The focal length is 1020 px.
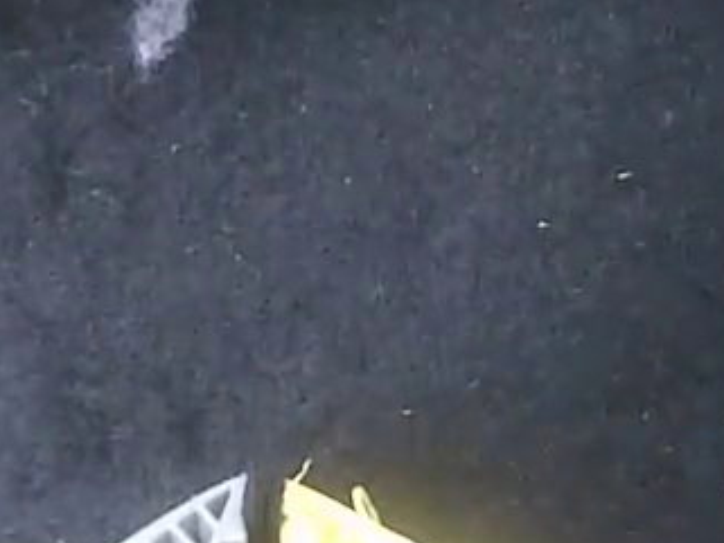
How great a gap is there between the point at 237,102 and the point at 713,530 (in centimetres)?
9.8

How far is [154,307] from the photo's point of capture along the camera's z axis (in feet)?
0.523

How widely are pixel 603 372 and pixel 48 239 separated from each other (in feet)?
0.292

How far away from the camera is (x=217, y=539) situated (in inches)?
4.71

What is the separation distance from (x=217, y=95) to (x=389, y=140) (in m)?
0.029

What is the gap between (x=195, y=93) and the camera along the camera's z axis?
16.8cm

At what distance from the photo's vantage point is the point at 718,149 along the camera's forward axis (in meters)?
0.158

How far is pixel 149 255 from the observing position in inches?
6.37

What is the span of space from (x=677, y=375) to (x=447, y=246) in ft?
0.130

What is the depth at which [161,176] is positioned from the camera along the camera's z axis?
0.542 ft

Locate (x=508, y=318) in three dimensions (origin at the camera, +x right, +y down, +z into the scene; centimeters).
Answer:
(2.2, 0.7, 15.4)

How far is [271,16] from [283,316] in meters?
0.050

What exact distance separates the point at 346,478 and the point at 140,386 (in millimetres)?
35

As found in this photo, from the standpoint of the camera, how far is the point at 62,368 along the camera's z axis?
0.158m

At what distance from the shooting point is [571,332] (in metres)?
0.153

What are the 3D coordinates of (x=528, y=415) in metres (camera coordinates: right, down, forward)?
(0.025, 0.021, 0.150)

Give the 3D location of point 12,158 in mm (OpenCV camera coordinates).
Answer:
(-56, -18, 168)

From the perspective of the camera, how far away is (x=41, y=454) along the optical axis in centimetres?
15.5
